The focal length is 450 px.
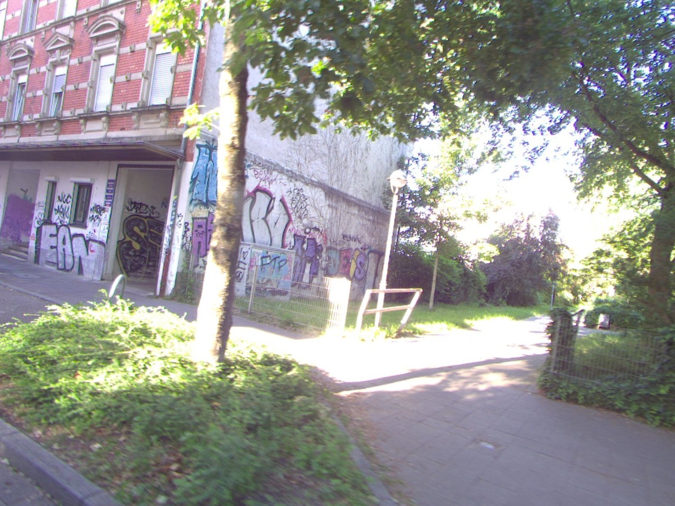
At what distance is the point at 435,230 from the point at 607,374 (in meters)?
11.0

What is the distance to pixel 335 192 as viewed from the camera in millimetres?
16854

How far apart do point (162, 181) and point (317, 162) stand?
511 centimetres

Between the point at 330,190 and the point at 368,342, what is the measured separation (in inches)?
341

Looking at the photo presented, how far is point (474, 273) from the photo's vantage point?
87.6ft

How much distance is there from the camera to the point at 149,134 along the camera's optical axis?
40.9 feet

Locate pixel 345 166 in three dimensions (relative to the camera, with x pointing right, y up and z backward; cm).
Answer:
(31, 321, -1729)

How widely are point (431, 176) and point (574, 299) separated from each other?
54.2 meters

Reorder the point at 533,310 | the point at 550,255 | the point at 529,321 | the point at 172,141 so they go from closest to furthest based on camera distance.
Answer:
the point at 172,141
the point at 529,321
the point at 533,310
the point at 550,255

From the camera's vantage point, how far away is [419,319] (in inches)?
523

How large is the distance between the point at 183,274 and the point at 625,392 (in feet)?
31.7

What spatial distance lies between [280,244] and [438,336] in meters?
5.82

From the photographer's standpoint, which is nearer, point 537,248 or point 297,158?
point 297,158

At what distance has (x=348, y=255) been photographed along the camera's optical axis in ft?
58.5

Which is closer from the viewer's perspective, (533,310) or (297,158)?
(297,158)

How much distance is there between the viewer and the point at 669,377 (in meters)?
5.85

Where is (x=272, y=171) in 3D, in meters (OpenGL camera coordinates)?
(-1.98, 2.39, -13.83)

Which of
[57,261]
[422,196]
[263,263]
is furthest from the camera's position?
[422,196]

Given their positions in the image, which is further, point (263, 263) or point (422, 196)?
point (422, 196)

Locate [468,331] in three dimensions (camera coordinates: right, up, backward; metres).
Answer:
(4.11, -2.37, -13.90)

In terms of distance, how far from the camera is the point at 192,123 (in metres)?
4.46

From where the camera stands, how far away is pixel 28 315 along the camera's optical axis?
797 centimetres

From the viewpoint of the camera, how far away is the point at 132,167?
12.8 m
